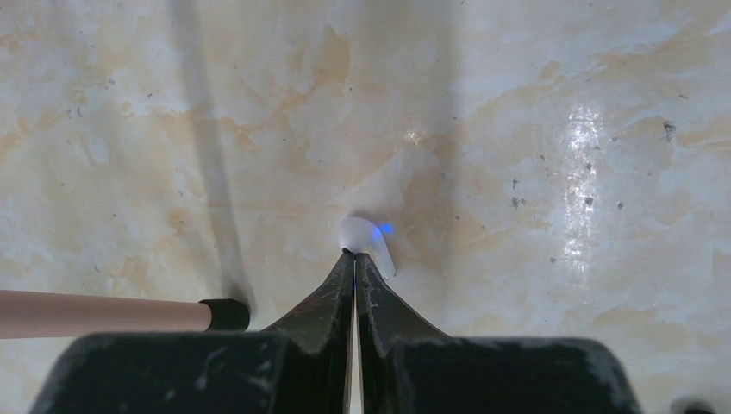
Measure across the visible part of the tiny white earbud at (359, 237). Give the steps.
True size ≈ 2.7 cm
Endpoints: (340, 224), (392, 260)
Size in the image = sqrt((392 - 340)^2 + (260 - 224)^2) = 63 px
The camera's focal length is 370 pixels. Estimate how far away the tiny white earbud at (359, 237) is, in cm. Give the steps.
Distance = focal length * true size / size in the image = 370 * 2.7 / 63 = 15.9 cm
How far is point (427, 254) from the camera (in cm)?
15.6
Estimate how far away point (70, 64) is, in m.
0.179
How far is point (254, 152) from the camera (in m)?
0.165
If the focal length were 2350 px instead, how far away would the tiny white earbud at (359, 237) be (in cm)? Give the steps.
Distance = focal length * true size / size in the image = 2350 * 2.7 / 63 = 100.7 cm
